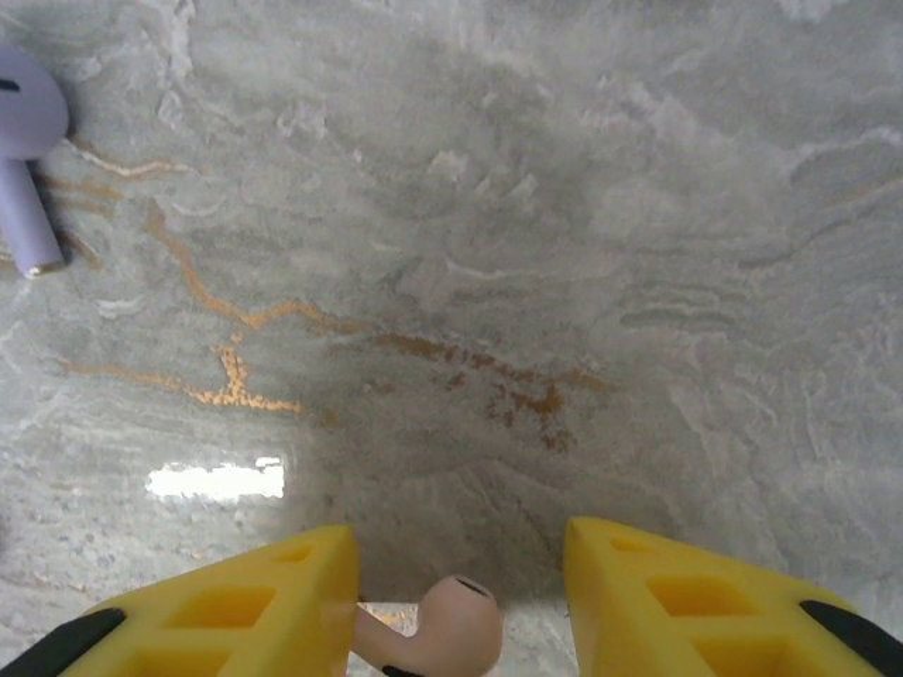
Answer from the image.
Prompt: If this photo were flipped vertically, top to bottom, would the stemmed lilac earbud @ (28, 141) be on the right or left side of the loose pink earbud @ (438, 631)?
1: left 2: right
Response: 1

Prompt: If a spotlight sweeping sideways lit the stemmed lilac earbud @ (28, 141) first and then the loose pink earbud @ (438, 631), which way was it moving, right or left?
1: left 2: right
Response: 2

